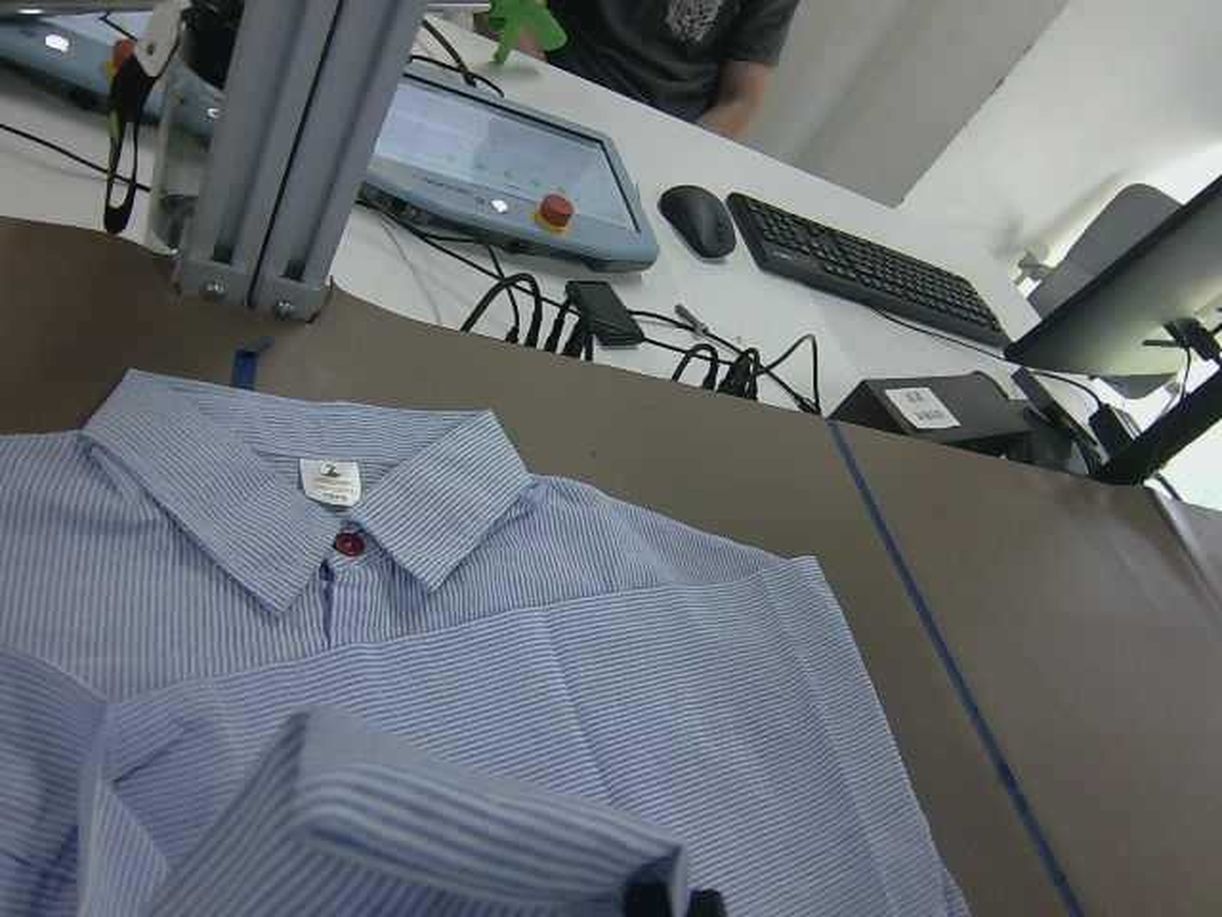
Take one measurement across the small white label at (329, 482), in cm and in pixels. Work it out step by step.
Physical size ≈ 2.5 cm
Edges: (302, 482), (359, 482)
Size in pixels = 359 - 302 = 57 px
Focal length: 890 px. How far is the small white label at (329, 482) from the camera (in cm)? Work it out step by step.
Depth = focal length * physical size / size in pixels = 890 * 2.5 / 57 = 39.0 cm
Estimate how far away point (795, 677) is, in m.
0.45
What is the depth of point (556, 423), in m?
0.50
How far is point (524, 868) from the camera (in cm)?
16.3
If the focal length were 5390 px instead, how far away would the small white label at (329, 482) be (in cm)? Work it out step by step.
Depth = focal length * physical size / size in pixels = 5390 * 2.5 / 57 = 236.4 cm
